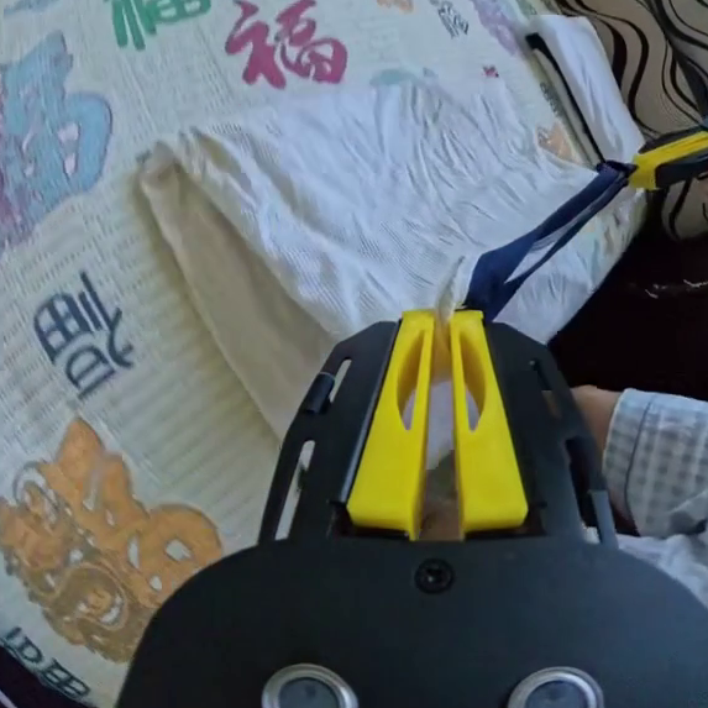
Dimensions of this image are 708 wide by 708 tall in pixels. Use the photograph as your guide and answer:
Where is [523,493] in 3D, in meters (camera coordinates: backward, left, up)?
(-0.062, -0.032, -0.029)

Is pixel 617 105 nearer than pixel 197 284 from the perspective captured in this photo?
No

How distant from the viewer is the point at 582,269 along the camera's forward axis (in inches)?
12.96

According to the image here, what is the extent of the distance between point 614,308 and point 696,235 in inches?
12.24

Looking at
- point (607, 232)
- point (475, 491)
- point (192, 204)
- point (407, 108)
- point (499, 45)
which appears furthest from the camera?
point (607, 232)

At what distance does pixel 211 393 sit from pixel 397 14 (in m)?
0.361

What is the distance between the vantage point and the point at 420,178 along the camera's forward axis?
0.245 metres

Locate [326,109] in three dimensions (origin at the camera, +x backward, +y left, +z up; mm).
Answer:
(-212, 29, 172)

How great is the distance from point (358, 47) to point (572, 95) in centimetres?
36.0

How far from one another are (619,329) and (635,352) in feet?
0.183

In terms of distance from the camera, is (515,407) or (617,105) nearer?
(515,407)

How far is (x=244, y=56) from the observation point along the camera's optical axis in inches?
7.21

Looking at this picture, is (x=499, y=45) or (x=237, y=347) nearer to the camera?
(x=237, y=347)

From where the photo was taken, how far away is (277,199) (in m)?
0.203

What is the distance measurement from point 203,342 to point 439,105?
274 mm

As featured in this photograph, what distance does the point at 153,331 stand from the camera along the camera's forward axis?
182 millimetres

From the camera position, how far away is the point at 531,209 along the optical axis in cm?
29.9

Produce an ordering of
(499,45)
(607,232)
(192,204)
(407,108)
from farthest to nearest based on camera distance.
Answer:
(607,232), (499,45), (407,108), (192,204)

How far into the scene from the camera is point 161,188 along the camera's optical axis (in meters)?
0.176

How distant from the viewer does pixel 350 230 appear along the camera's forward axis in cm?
22.6

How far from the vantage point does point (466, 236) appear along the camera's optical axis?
260 mm

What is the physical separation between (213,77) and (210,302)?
14.9 centimetres

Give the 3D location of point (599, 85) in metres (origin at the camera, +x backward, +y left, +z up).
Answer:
(-0.326, -0.353, 0.407)
